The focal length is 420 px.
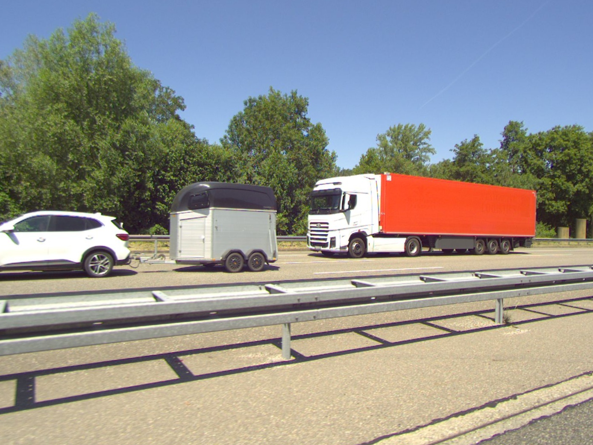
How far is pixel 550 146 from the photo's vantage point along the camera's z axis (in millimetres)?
52533

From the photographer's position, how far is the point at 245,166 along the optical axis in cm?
2841

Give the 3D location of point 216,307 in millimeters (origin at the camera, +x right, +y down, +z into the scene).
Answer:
(-737, 743, 3816)

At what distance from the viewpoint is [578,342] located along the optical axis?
570cm

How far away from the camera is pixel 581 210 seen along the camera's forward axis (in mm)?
57637

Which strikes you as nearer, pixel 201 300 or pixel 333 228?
pixel 201 300

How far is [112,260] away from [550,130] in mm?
57686

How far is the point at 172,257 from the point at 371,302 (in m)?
8.09

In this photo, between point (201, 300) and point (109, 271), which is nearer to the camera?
point (201, 300)

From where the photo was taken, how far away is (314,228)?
14.5 metres

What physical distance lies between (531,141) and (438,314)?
5610cm

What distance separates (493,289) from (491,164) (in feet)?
170

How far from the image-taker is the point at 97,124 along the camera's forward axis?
21.5m

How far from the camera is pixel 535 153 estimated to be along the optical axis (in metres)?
53.6

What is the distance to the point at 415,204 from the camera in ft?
73.3

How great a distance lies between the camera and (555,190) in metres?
49.7

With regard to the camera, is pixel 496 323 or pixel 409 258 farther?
pixel 409 258

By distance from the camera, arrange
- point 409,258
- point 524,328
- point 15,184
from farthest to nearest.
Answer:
point 15,184
point 409,258
point 524,328

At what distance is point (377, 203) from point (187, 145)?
12074 millimetres

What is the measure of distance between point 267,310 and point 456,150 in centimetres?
5267

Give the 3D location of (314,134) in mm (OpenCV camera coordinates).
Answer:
(1424, -6812, 34064)

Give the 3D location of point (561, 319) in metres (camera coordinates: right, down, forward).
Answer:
(4.29, 1.53, 7.06)

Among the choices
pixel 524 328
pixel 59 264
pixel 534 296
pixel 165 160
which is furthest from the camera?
pixel 165 160
